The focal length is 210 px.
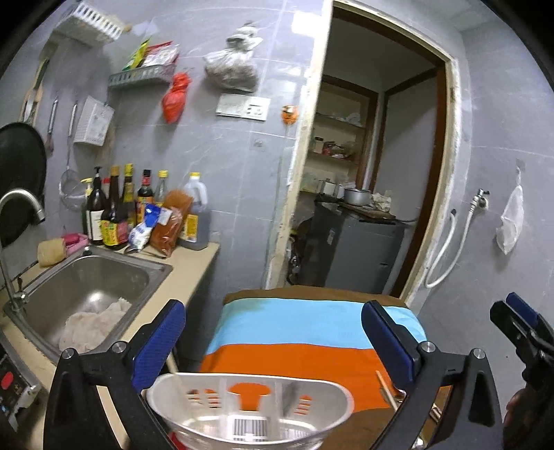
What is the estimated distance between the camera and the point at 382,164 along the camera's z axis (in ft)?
5.386

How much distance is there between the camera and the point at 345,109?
178.5cm

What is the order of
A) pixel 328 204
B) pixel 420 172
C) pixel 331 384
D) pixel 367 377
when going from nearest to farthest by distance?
pixel 331 384 < pixel 367 377 < pixel 420 172 < pixel 328 204

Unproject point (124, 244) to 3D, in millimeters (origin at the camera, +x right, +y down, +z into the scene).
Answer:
(-493, 10, 579)

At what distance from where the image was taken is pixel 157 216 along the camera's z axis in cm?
62.5

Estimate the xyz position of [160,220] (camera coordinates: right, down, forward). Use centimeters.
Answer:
(-36.1, -6.5, 61.3)

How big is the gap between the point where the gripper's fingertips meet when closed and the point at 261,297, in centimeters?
39.4

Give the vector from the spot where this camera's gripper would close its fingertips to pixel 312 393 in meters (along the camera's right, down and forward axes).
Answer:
(0.041, 0.126, 0.050)

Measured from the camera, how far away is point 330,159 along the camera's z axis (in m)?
1.970

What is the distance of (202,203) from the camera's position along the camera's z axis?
2.141 feet

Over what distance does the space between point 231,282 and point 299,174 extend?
49.4 centimetres

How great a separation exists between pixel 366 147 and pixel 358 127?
22.0 cm

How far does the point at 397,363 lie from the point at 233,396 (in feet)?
0.676

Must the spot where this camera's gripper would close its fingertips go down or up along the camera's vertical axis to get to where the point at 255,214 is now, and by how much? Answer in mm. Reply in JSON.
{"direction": "up", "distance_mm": 130}

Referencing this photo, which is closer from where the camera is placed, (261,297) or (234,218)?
(261,297)

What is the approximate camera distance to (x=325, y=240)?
136.6cm

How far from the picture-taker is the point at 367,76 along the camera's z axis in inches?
59.28

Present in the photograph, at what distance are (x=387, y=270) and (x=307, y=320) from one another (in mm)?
1112

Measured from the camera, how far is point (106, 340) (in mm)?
259

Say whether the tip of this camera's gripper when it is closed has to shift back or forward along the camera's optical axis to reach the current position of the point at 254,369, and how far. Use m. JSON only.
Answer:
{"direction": "forward", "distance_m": 0.174}

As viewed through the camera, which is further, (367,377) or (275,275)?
(275,275)

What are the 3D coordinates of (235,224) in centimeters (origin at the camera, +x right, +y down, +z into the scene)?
(-13.6, -6.1, 76.2)

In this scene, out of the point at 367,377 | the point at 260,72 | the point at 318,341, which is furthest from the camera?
the point at 260,72

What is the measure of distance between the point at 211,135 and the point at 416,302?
121.6cm

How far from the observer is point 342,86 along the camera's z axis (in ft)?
5.198

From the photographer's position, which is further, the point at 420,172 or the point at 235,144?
the point at 420,172

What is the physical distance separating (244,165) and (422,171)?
1146mm
